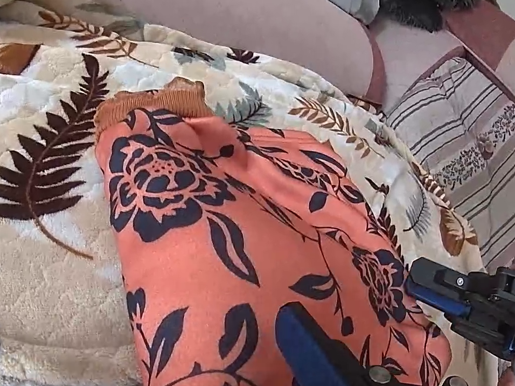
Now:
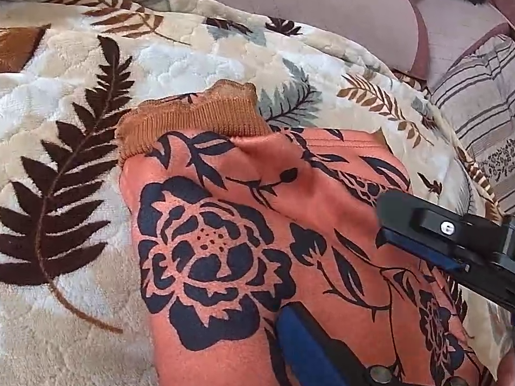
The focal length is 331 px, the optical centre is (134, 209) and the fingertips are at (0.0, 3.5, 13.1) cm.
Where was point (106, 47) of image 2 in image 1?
[88, 62]
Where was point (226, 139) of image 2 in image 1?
[178, 115]
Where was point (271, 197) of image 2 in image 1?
[211, 164]
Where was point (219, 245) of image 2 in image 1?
[168, 170]
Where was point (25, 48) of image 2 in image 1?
[22, 59]
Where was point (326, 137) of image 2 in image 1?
[268, 134]
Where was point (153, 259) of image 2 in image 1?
[120, 188]
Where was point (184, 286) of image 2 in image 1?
[143, 198]
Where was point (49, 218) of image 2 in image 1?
[37, 176]
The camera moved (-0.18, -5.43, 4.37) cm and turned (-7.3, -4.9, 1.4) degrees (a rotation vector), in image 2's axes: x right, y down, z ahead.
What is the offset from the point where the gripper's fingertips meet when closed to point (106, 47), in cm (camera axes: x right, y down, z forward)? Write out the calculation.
Match in image 1: (88, 62)
Lens distortion: significant, but it mostly cancels in the depth
Corrected for the turn = (88, 62) rotated by (7.3, 4.9, -1.4) degrees = (110, 11)
Parallax in y = 11 - 47 = -36 px
Pixels from centre = 11 - 209 = -198 px
Depth = (focal length × move down - pixels from centre × move ahead) / parallax = (331 × (-5.43) - (-198) × 4.37) / (-36) = (-1797.33 - (-865.26)) / (-36) = -932.07 / (-36) = 25.9 cm
Right of the camera ≈ -2.4 cm
Down from the camera ≈ -13.9 cm
From the fingertips = (right, down, depth) - fingertips = (-2.4, -13.9, 25.9) - (0.0, 3.5, 13.1) = (-2.4, -17.4, 12.8) cm
Between the fingers? no
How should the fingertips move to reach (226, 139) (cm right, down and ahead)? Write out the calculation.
Match in image 1: (178, 115)
Lens distortion: small
Corrected for the turn = (178, 115) rotated by (7.3, 4.9, -1.4) degrees = (207, 64)
Parallax in y = 64 - 139 = -75 px
Pixels from centre = 64 - 209 = -145 px
Depth = (focal length × move down - pixels from centre × move ahead) / parallax = (331 × (-5.43) - (-145) × 4.37) / (-75) = (-1797.33 - (-633.65)) / (-75) = -1163.68 / (-75) = 15.5 cm
Right of the camera ≈ 4.6 cm
Down from the camera ≈ -3.5 cm
From the fingertips = (right, down, depth) - fingertips = (4.6, -3.5, 15.5) - (0.0, 3.5, 13.1) = (4.6, -7.0, 2.4) cm
Between the fingers? no
